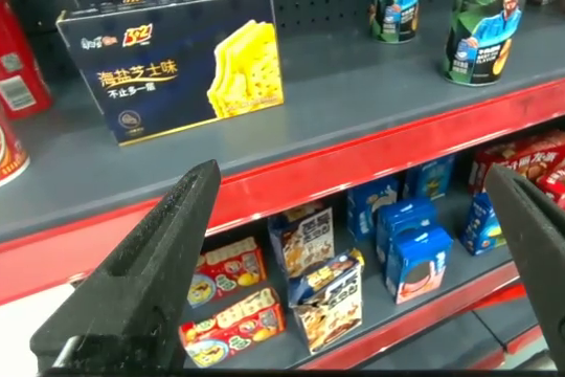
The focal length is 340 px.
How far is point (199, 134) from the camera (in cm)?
29.6
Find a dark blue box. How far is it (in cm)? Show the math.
Position in the image: (175, 64)
Opposite edges: (84, 80), (279, 40)
Apparent size = √((279 - 84)² + (80 - 40)²) = 199 px
Real size ≈ 15.6 cm
Depth = focal length × real size / apparent size = 340 × 15.6 / 199 = 26.7 cm
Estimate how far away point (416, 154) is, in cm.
30.8
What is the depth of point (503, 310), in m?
1.03
